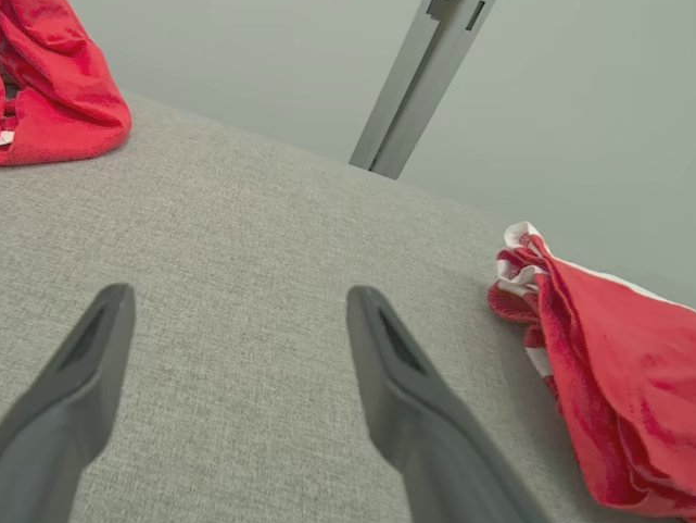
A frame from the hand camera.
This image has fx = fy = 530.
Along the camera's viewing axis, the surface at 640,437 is 9.0 in out.
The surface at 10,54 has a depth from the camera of 12.2 in.
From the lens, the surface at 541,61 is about 28.9 in away.
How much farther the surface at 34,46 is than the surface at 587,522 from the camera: 2.7 in.
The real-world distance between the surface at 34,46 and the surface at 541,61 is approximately 24.4 in.
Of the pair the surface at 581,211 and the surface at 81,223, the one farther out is the surface at 581,211.
